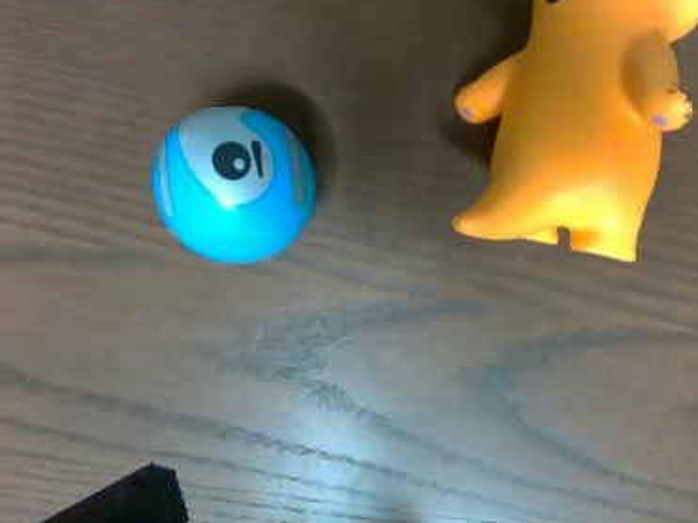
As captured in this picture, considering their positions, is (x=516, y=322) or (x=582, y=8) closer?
(x=582, y=8)

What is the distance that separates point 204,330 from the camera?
28.0 centimetres

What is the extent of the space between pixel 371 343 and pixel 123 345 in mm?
109

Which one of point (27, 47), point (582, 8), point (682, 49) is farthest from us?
point (27, 47)

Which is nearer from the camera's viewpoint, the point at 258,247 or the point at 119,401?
the point at 258,247

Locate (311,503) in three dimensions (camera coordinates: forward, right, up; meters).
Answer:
(0.279, -0.016, -0.110)

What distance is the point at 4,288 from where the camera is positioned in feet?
0.944

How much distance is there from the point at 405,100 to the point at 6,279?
189mm

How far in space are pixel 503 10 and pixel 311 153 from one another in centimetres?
10.4

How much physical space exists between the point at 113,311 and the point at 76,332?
0.062 ft

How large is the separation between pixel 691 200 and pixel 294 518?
0.757 feet

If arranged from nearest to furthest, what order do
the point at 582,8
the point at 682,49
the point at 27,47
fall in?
the point at 582,8 → the point at 682,49 → the point at 27,47

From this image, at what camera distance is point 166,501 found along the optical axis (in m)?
0.097

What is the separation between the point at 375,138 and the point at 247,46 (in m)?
0.067

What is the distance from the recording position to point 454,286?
0.269 meters

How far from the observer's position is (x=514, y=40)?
262mm

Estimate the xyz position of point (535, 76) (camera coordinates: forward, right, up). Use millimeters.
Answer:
(219, 68, 68)

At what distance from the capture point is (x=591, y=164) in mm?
200

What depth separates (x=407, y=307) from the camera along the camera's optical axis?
271 millimetres

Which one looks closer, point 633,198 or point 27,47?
point 633,198

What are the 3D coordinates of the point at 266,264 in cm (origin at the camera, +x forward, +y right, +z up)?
(27.7, -3.5, -0.1)

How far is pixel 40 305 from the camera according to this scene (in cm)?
28.7

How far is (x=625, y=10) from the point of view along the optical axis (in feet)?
0.653
